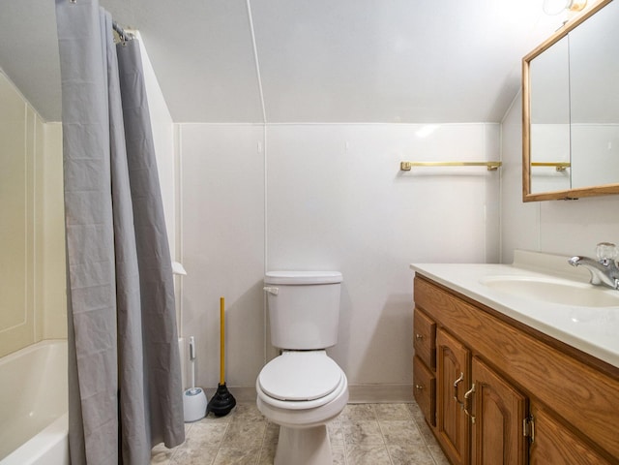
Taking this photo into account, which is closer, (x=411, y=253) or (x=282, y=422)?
(x=282, y=422)

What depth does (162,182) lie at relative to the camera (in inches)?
60.1

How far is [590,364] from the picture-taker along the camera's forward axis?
0.56m

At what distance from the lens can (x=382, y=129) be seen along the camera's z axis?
1.70m

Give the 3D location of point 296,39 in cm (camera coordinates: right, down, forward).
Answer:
(-6, -92, 134)

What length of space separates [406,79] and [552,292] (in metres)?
1.19

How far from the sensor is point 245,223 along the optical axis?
171cm

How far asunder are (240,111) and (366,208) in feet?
3.03

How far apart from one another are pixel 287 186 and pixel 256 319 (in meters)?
0.82

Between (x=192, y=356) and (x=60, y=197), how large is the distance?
111cm

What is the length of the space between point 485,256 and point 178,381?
174 centimetres

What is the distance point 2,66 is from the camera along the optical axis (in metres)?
1.25

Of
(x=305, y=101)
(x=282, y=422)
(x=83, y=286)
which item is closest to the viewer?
(x=83, y=286)

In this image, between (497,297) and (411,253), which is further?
(411,253)

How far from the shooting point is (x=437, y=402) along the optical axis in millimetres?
1285

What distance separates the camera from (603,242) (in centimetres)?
109

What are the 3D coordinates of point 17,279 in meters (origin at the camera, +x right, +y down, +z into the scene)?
(-1.43, 0.23, 1.39)

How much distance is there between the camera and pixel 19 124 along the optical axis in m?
1.36

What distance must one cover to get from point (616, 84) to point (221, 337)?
206 centimetres

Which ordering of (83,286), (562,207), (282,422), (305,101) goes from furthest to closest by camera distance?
(305,101), (562,207), (282,422), (83,286)

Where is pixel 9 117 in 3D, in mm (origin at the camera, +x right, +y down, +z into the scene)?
(-1394, -532, 1315)

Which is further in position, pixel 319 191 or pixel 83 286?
pixel 319 191

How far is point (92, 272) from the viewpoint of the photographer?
84cm
